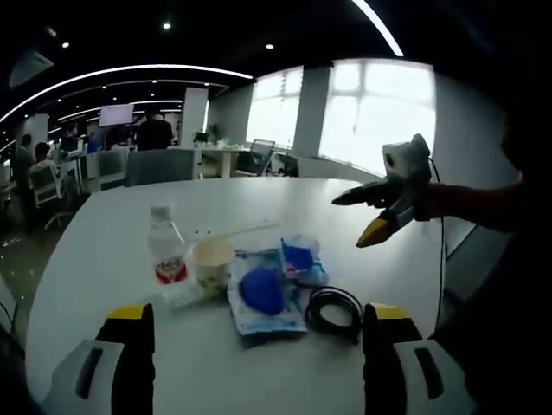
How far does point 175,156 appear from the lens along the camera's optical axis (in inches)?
38.46

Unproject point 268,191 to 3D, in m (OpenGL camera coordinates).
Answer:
(-0.037, 0.081, -0.913)

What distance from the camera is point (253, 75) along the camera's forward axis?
3943 millimetres

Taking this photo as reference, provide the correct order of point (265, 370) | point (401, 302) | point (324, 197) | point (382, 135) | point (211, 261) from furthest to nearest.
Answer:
point (382, 135)
point (324, 197)
point (401, 302)
point (211, 261)
point (265, 370)

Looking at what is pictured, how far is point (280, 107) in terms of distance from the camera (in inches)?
138.97

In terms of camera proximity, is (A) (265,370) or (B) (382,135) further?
(B) (382,135)

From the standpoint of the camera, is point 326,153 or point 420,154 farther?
point 326,153

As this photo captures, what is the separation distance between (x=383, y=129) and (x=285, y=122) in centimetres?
204.5

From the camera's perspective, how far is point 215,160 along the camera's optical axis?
153.72 inches

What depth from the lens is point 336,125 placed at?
8.592ft

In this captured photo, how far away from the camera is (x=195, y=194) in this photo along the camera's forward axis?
2.460 feet

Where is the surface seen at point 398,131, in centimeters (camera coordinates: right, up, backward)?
(157.4, 100.4, -183.2)

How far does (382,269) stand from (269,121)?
4036 millimetres

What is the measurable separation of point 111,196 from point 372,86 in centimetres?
305.3

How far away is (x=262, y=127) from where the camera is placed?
13.198 feet

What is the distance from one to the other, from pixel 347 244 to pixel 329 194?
0.543 metres

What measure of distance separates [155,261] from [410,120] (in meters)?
2.635

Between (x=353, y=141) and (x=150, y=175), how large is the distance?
8.429 feet

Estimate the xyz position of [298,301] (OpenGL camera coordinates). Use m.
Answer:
(0.041, -0.169, -0.300)

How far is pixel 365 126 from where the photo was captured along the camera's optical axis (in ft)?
7.301

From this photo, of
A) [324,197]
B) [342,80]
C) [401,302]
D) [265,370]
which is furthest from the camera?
[342,80]

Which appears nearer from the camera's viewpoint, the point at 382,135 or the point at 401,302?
the point at 401,302

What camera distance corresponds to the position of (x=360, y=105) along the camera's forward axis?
7.183 ft
